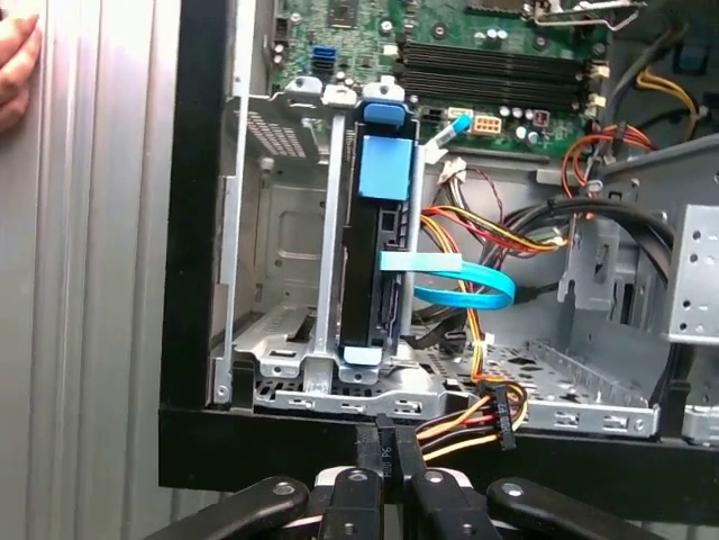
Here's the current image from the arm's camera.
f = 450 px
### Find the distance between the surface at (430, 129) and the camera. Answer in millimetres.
327

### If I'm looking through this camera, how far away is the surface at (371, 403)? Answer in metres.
0.188

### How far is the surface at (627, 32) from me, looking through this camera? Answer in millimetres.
323

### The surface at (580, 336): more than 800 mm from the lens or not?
No

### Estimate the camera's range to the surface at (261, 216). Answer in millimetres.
345

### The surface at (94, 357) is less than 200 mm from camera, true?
No

